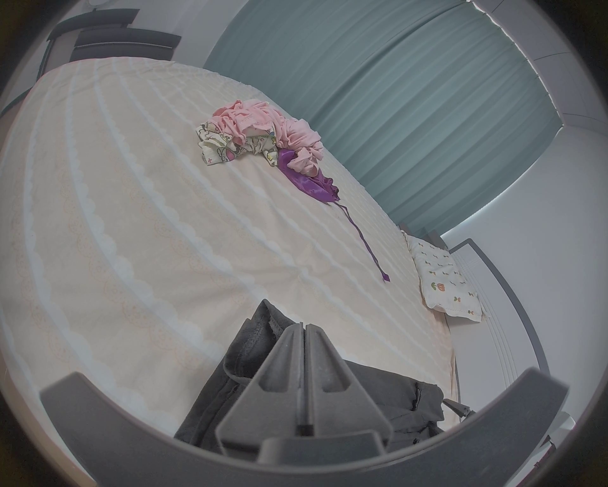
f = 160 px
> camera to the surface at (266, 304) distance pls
The camera is 6.0 inches from the surface at (266, 304).
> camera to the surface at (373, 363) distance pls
The camera is 9.1 inches from the surface at (373, 363).
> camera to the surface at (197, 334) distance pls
The camera is 4.6 inches from the surface at (197, 334).
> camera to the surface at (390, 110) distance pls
The camera is 40.2 inches from the surface at (390, 110).
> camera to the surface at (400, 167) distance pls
The camera is 48.6 inches from the surface at (400, 167).
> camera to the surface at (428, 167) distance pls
The camera is 44.7 inches from the surface at (428, 167).
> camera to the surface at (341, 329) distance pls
I'd say 9.1 inches.
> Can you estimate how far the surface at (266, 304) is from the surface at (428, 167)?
Roughly 65.1 inches.
